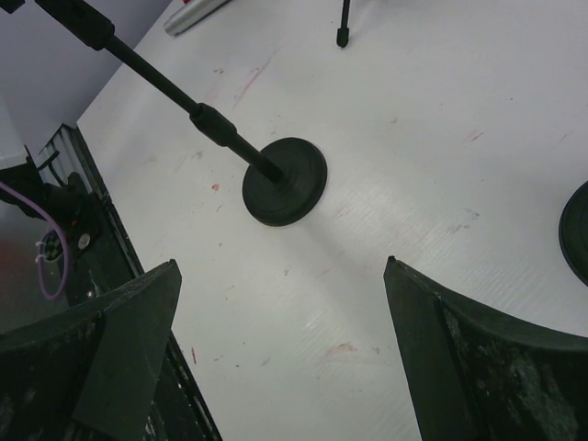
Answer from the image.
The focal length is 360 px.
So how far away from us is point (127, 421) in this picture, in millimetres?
103 millimetres
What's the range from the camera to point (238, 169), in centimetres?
48.0 centimetres
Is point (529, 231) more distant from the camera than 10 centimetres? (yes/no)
yes
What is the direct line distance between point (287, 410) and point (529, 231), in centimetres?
26.6 centimetres
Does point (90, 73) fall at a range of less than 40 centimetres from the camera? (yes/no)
no
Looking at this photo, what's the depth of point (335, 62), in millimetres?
457 millimetres
